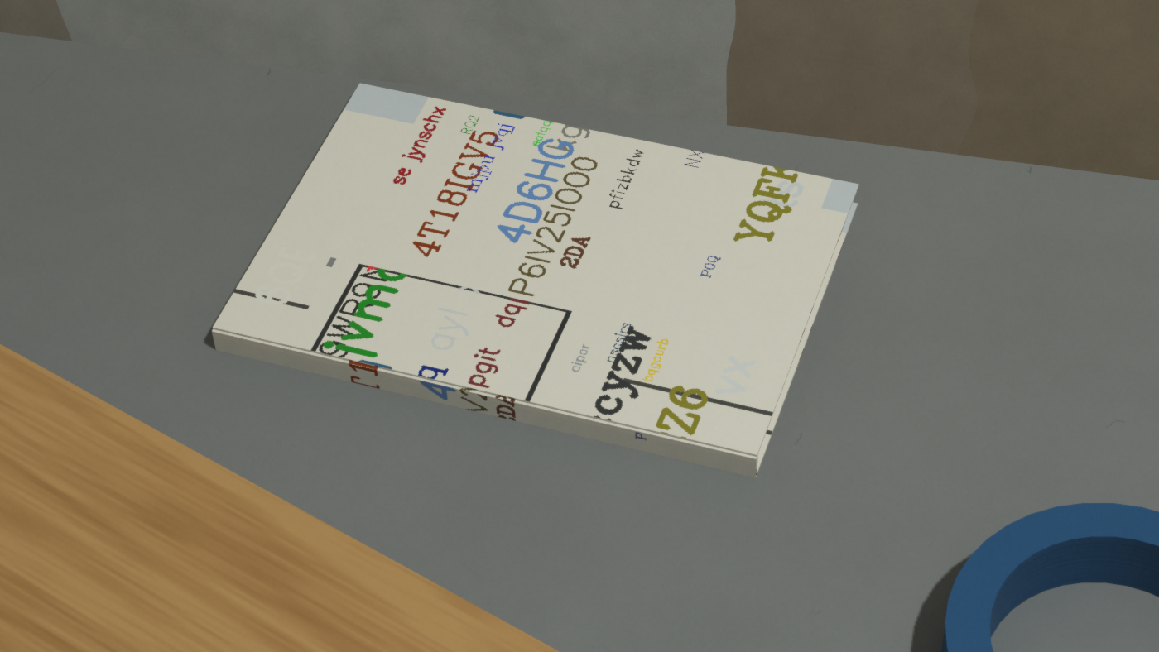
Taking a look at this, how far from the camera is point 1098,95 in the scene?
1125 millimetres

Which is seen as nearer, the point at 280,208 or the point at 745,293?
the point at 745,293

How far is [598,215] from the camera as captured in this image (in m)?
0.859

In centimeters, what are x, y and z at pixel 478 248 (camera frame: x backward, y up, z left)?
(-85.0, 2.8, 3.6)

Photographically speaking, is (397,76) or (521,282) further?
(397,76)

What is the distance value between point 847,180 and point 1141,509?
196mm

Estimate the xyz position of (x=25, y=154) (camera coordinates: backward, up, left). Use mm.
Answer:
(-910, 66, 214)

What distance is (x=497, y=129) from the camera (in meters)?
0.893

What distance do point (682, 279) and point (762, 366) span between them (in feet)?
0.164

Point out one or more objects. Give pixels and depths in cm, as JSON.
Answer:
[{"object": "book", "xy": [546, 275], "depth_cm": 83.9}]

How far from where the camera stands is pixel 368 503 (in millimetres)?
786

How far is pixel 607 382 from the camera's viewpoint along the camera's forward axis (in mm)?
804

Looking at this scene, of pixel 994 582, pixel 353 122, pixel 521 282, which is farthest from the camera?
pixel 353 122

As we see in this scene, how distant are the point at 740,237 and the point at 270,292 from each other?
0.169 meters

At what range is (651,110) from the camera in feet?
3.934

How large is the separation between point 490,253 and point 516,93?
1.235 feet

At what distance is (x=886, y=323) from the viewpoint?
0.832 meters

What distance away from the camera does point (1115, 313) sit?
0.831 m
